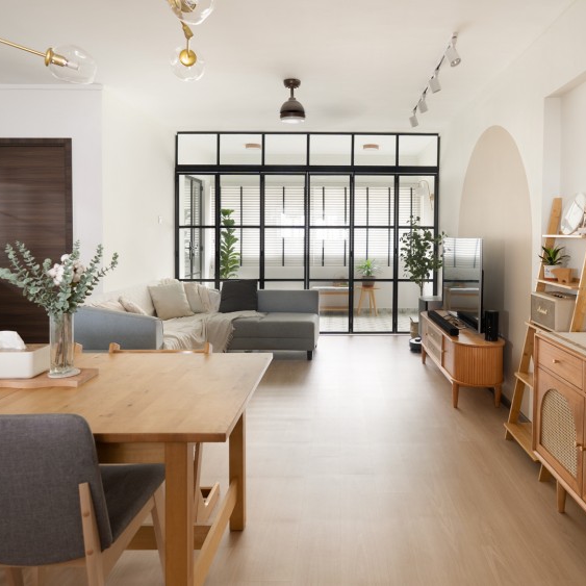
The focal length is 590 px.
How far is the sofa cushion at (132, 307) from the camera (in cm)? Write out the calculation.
Edge pixels: (118, 298), (150, 314)
True size ≈ 34.3 cm
Apparent size = √((150 − 118)² + (314 − 298)²) = 36 px
Distance = focal length × true size ÷ apparent size = 590 × 34.3 ÷ 36 = 562.1 cm
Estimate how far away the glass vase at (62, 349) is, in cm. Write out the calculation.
Edge pixels: (64, 313), (64, 378)
True size ≈ 26.2 cm
Apparent size = 378 − 313 = 65 px
Distance = focal length × true size ÷ apparent size = 590 × 26.2 ÷ 65 = 237.8 cm
